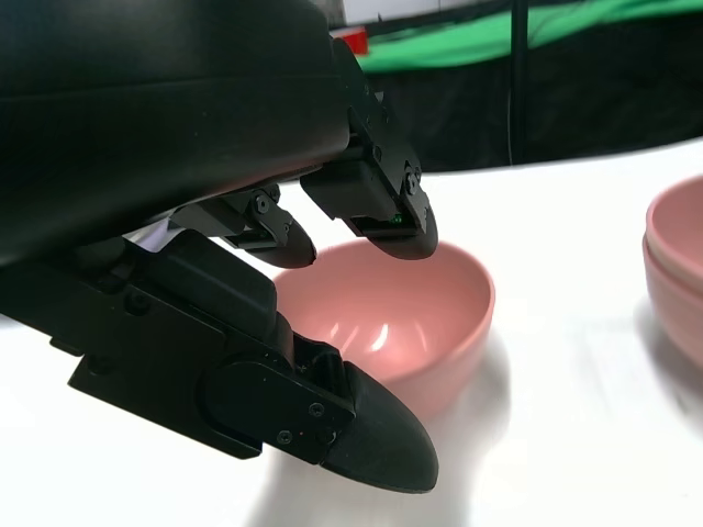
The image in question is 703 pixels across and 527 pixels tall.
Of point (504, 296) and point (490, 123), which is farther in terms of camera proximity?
point (490, 123)

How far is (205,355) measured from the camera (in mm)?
83

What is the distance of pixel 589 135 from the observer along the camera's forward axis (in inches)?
28.09

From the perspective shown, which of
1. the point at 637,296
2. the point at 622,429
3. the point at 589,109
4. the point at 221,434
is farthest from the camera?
the point at 589,109

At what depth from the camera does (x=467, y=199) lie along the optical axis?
17.20 inches

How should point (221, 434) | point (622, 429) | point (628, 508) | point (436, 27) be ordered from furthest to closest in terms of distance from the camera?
point (436, 27) > point (622, 429) > point (628, 508) > point (221, 434)

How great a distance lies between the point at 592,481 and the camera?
0.173 meters

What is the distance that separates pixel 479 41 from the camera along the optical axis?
701 millimetres

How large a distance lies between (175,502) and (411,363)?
13.3 cm

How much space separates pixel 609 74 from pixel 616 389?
64.9 centimetres

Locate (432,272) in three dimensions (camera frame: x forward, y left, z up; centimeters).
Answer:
(23.6, -4.0, -0.5)

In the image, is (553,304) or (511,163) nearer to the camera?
(553,304)

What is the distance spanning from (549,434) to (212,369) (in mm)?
169

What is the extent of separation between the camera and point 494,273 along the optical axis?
0.314 metres

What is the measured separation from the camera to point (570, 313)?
0.264 meters

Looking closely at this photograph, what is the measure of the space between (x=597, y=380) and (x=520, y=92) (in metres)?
0.589

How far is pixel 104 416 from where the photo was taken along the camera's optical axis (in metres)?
0.255

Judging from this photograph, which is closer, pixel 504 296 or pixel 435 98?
pixel 504 296

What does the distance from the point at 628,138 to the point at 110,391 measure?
827 millimetres

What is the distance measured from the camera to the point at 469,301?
21.8cm

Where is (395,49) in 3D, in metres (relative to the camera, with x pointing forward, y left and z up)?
(0.742, -0.066, 0.366)

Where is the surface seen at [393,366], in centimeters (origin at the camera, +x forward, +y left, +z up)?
(24.3, -2.0, -5.7)

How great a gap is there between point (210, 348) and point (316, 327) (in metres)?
0.174
